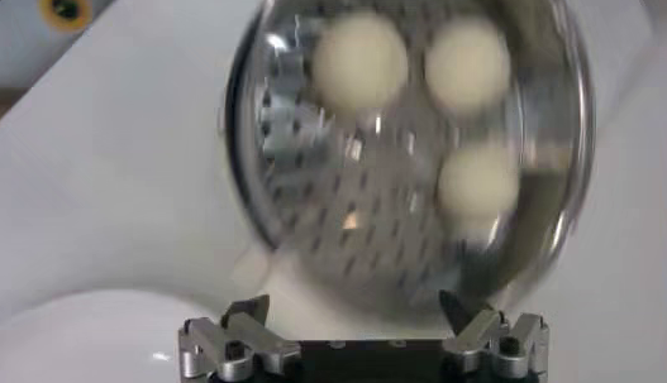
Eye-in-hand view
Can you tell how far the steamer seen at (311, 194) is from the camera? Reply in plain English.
33.2 cm.
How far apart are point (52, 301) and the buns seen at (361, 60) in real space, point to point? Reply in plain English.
~34.0 cm
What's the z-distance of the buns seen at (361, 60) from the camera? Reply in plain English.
Roughly 30.9 cm from the viewpoint.
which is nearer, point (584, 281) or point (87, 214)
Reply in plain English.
It's point (87, 214).
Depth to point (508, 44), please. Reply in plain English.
Looks like 38.5 cm.
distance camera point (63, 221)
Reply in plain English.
I'd estimate 39.5 cm.
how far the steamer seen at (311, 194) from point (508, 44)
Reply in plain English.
Best guess: 23.1 cm.
